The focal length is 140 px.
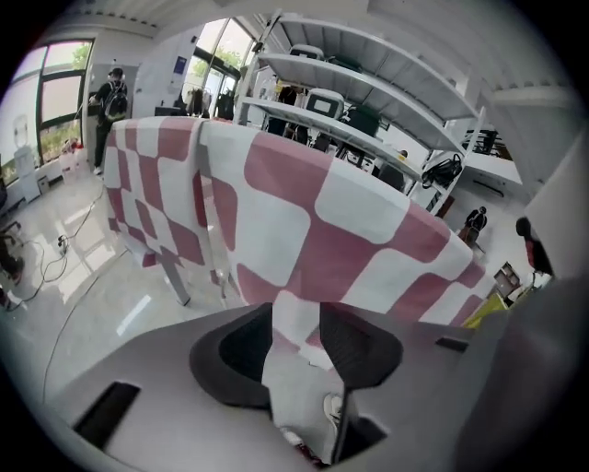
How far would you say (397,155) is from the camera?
83.9 centimetres

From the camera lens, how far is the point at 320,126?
1142 mm

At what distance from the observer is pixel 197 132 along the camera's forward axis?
0.10m

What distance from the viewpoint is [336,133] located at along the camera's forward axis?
109.9 centimetres

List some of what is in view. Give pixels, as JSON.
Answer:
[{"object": "table", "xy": [174, 277]}]

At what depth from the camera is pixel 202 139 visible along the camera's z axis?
0.11 metres

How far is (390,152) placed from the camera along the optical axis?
33.21 inches

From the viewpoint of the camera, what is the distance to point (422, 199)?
1293 mm
